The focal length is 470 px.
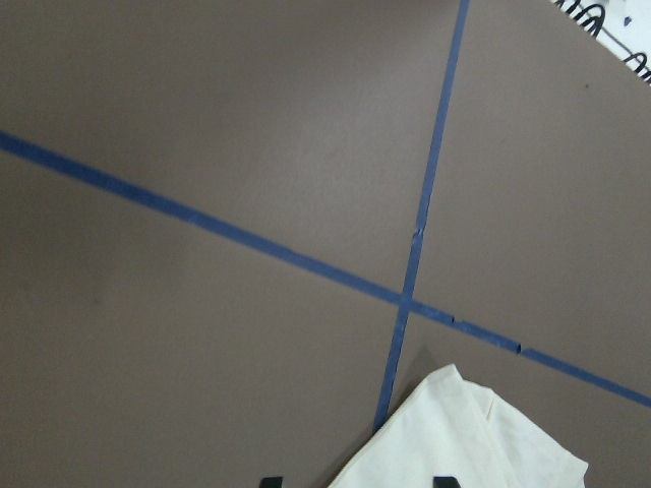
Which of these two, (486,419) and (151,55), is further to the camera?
(486,419)

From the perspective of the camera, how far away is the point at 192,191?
0.965 feet

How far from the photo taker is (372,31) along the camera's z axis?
39.7 cm

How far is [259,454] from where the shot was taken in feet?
0.934

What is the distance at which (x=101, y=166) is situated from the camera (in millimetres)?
272

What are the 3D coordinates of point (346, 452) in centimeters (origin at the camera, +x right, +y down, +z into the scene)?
(1.3, 13.6, 31.2)

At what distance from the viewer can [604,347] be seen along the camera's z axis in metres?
0.460

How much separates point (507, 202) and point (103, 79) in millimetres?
341

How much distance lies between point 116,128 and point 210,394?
16.7 centimetres

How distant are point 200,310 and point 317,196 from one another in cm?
11.5

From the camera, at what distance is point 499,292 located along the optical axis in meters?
0.401

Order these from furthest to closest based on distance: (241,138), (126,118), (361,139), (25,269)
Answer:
(361,139)
(241,138)
(126,118)
(25,269)

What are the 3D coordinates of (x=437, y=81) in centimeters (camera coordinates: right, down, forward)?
(10.0, -14.7, 42.1)

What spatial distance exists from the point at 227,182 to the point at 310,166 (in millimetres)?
65

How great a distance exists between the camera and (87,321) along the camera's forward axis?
250 millimetres

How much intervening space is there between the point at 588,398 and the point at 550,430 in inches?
2.57

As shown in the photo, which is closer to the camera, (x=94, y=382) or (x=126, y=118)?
(x=94, y=382)

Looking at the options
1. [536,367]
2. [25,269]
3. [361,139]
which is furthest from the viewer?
[536,367]

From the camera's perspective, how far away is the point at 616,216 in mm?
518

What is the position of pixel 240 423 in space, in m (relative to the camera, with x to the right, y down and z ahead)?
(-0.051, 0.106, 0.282)

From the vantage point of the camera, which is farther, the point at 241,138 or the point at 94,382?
the point at 241,138

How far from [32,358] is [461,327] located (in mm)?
290

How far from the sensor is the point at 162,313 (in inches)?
10.65
